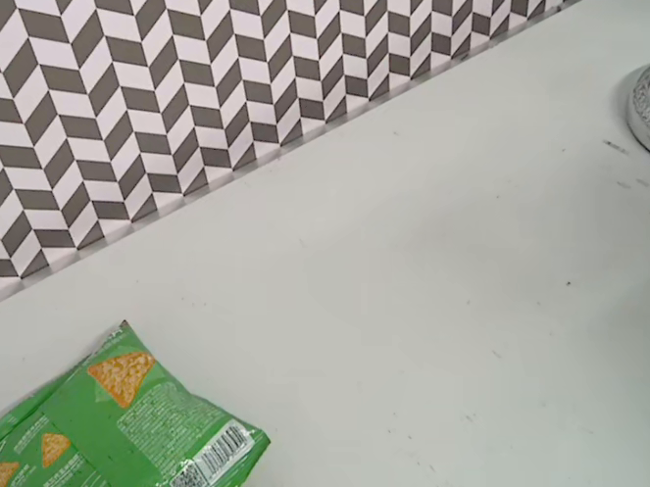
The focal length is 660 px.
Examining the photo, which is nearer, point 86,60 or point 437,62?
point 86,60

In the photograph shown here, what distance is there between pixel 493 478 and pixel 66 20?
0.37 m

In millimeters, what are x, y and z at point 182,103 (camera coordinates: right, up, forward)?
(-115, 107, 517)

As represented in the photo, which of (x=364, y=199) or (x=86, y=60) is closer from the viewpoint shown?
(x=86, y=60)

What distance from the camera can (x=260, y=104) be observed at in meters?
0.57

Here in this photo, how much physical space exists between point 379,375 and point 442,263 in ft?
0.32

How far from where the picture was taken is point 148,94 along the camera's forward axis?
19.44 inches

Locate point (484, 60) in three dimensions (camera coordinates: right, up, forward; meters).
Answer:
(0.146, 0.168, 0.657)

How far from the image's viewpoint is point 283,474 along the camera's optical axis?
1.292 ft

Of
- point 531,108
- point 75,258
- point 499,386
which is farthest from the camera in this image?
point 531,108

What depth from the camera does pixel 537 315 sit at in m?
0.46

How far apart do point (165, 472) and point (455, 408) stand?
170 millimetres

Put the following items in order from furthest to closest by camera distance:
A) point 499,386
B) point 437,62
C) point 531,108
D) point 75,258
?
point 437,62, point 531,108, point 75,258, point 499,386

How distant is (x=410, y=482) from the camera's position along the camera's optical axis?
390 millimetres

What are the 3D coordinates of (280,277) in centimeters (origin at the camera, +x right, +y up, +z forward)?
(-3.5, -2.2, 49.0)

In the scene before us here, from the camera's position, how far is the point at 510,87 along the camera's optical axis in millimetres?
630

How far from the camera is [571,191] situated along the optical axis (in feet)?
1.75

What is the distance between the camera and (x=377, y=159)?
57.4 centimetres

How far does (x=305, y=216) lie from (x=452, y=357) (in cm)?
15.5

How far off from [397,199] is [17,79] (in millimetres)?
300

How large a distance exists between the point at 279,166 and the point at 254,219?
0.06 metres

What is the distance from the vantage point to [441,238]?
50.6 cm
